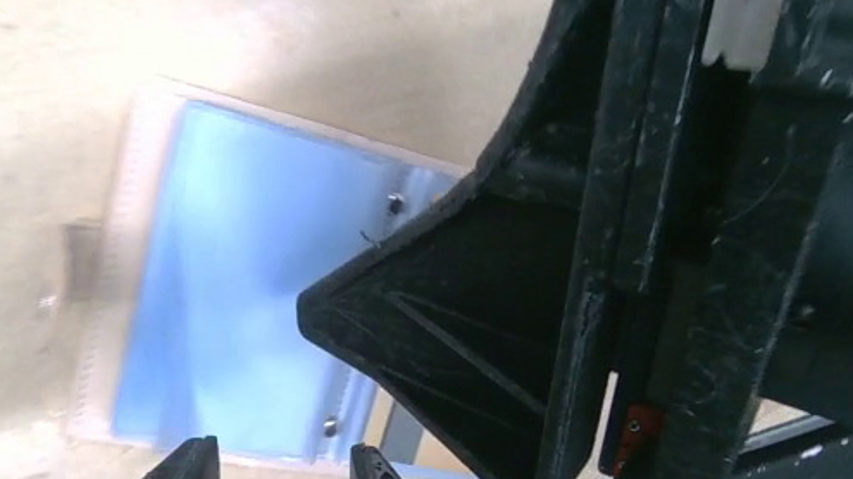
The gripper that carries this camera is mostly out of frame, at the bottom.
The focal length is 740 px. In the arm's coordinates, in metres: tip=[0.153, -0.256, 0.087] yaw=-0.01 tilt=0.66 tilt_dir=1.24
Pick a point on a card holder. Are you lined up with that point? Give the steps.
Card holder: at (243, 305)
Where the gripper would land if it went straight down: (230, 362)
Error right in the picture ~ 0.004 m
Error up in the picture ~ 0.017 m
Picture right, in the arm's axes = (cos(yaw), sin(yaw)) = (cos(-0.01), sin(-0.01)) = (1.000, -0.010)
Picture up, in the arm's axes = (-sin(yaw), cos(yaw)) = (0.010, 1.000)
Move = error right * picture right + error up * picture up = 0.004 * (1.000, -0.010) + 0.017 * (0.010, 1.000) = (0.004, 0.017) m
Goal = tip + move = (0.153, -0.256) + (0.004, 0.017) = (0.157, -0.239) m
Distance to move = sqrt(0.004**2 + 0.017**2) = 0.017 m
Lined up (within 0.02 m)? 0.017 < 0.02, so yes
